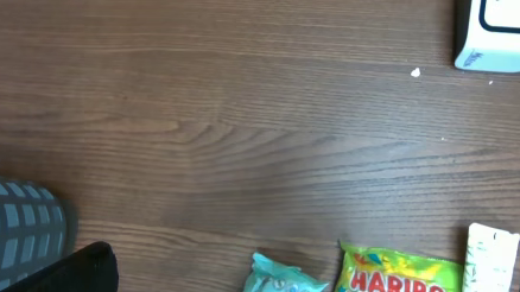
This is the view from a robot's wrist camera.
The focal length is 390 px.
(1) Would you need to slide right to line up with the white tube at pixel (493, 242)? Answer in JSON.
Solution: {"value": true}
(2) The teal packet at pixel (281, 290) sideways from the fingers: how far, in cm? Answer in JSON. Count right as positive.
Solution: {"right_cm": -3}
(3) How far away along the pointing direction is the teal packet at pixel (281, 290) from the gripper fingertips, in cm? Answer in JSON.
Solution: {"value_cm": 21}
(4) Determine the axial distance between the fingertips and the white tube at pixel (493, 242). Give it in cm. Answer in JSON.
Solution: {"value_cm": 24}
